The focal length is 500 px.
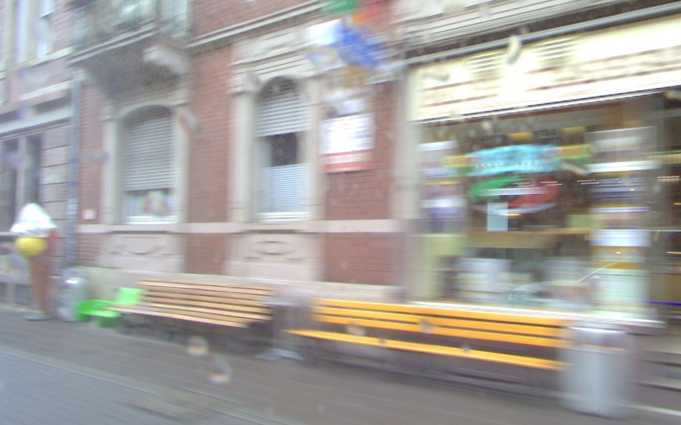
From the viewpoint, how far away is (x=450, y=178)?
6.19 metres

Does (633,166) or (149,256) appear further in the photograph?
(149,256)

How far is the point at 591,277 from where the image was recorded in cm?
512

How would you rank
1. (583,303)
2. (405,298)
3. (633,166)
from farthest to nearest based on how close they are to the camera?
1. (405,298)
2. (583,303)
3. (633,166)

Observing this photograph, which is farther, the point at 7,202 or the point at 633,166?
the point at 7,202

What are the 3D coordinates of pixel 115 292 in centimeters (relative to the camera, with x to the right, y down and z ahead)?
(-398, 138, 938)

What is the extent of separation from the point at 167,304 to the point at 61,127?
5.03 meters

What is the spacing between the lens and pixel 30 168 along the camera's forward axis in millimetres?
11747

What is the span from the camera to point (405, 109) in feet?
19.6

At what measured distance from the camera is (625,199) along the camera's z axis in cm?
444

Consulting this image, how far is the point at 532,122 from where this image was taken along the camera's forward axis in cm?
555

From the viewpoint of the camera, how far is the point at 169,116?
9.21 meters

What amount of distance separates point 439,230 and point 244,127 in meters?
3.50

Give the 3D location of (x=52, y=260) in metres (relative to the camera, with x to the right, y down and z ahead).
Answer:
(-5.26, 0.87, 9.84)

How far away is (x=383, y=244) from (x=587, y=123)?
2.68 meters

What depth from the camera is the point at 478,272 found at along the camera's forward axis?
583cm

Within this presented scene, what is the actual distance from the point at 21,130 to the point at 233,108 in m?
6.52

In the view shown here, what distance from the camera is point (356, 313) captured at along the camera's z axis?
5930 mm

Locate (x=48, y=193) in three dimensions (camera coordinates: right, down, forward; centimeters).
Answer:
(-588, -34, 1092)

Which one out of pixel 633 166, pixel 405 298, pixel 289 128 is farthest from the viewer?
pixel 289 128

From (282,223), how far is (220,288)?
1.29 metres

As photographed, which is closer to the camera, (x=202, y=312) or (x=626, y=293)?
(x=626, y=293)

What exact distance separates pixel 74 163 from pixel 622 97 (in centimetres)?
979
